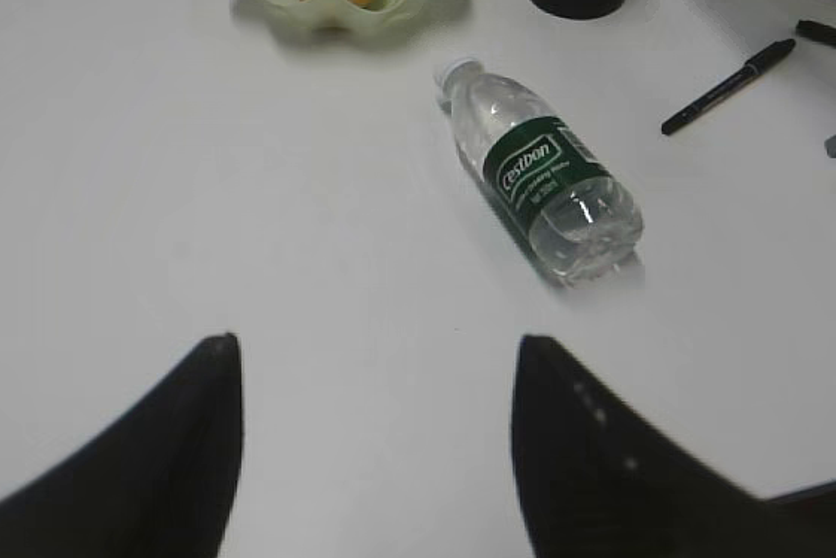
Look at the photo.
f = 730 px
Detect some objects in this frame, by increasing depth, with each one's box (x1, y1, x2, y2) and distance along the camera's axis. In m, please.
1. clear plastic water bottle: [435, 58, 644, 283]; 0.393 m
2. black pen: [662, 39, 796, 136]; 0.518 m
3. black pen: [796, 19, 836, 48]; 0.546 m

